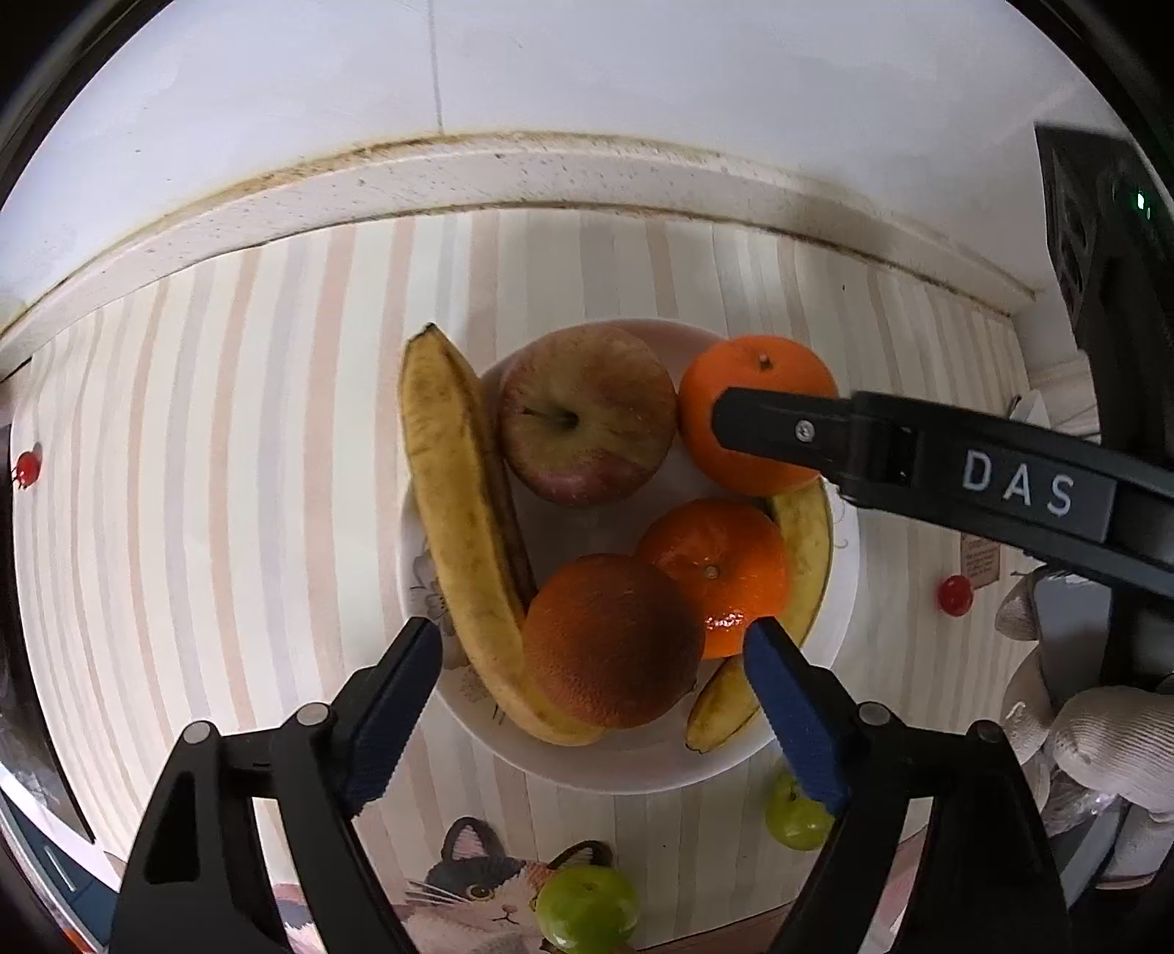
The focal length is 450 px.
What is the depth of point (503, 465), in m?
0.152
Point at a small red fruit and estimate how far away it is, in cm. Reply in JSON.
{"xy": [955, 591], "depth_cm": 22.9}
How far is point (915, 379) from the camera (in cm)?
25.0
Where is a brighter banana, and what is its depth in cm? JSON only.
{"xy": [454, 461], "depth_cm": 13.9}
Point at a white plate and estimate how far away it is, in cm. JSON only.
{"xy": [642, 759], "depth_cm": 17.8}
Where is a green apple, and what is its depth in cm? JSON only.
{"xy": [797, 820], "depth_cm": 17.6}
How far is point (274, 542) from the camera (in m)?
0.178
